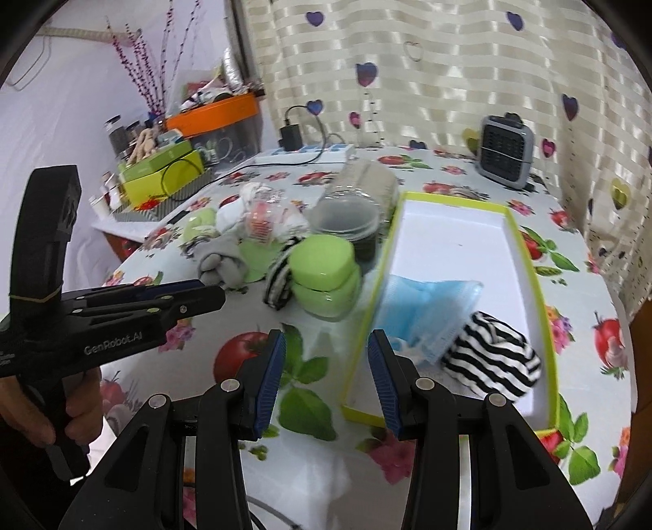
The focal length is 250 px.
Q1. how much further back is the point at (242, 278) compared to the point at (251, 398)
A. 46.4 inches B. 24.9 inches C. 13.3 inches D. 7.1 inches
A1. D

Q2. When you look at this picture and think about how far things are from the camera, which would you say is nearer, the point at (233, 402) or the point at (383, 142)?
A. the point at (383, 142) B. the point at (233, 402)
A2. B

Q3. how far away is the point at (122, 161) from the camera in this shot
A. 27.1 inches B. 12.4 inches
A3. A

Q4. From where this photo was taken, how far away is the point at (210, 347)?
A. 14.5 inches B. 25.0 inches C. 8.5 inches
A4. C

